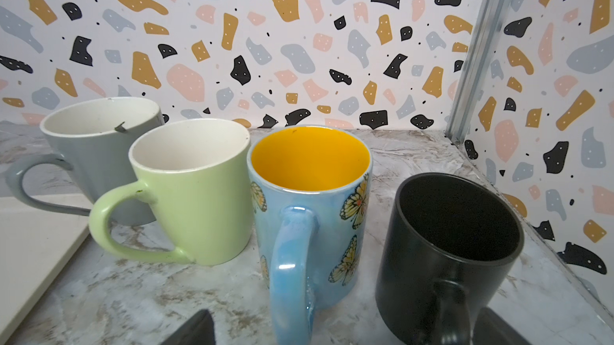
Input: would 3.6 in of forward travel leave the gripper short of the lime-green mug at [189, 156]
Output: yes
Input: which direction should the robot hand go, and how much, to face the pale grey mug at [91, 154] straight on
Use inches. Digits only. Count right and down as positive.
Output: [-7.9, -0.3]
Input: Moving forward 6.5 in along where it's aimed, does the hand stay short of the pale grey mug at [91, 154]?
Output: no
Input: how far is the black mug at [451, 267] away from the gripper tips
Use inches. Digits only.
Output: 3.0
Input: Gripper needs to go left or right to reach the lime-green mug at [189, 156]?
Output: left
